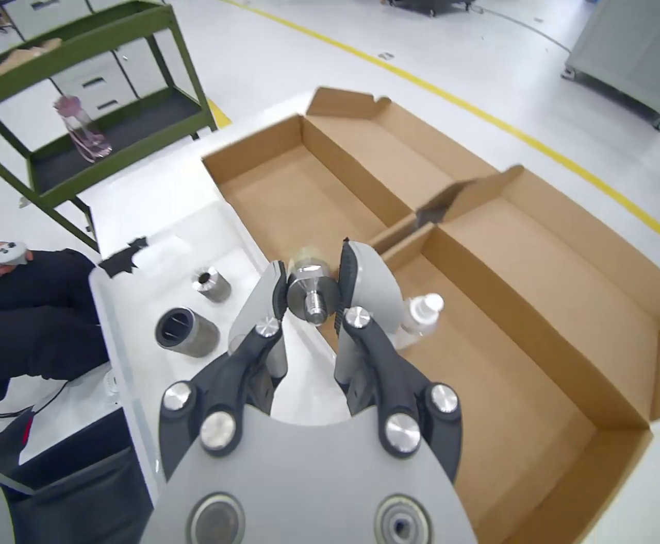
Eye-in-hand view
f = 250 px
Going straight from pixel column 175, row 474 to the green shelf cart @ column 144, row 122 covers 126.0 cm.
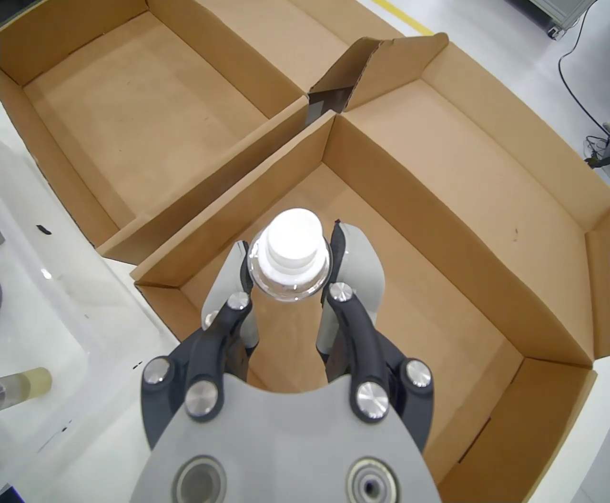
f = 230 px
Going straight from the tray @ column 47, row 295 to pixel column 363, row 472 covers 30.5 cm.
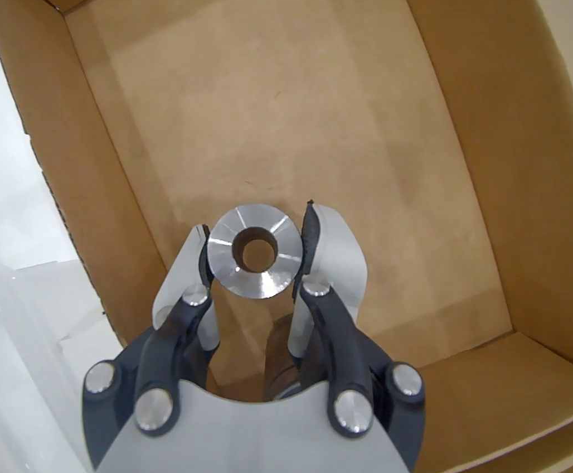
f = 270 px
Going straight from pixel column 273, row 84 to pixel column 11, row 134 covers 18.2 cm.
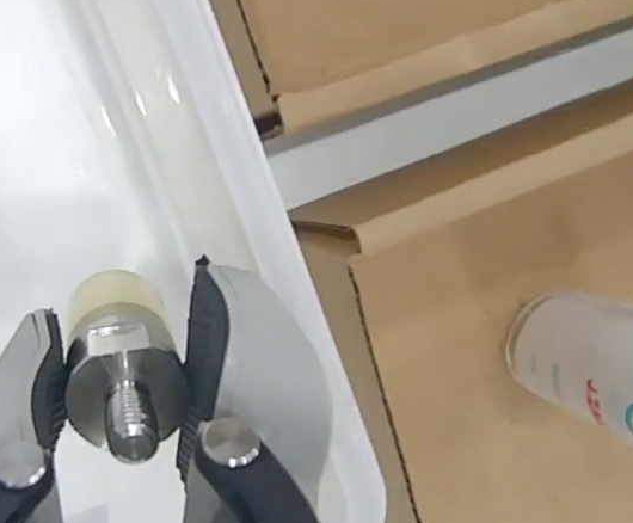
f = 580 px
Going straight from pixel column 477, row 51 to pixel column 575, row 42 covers 9.9 cm.
